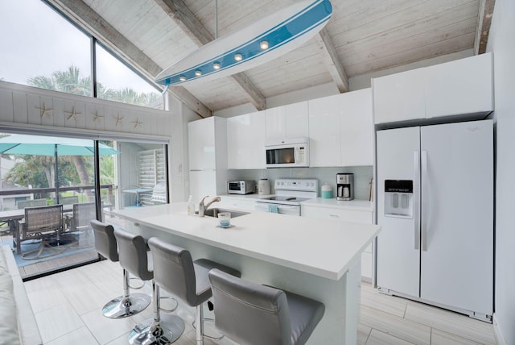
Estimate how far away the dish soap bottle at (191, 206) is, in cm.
230.3
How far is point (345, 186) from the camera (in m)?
3.201
